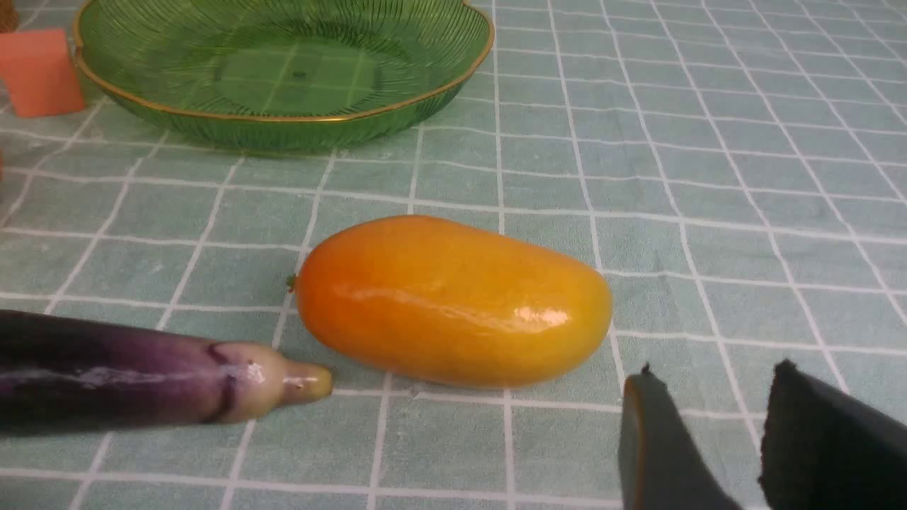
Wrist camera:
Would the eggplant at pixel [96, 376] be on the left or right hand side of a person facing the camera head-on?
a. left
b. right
b. right
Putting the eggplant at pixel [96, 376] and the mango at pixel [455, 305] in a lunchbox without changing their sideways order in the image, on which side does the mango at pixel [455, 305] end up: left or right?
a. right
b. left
a. right
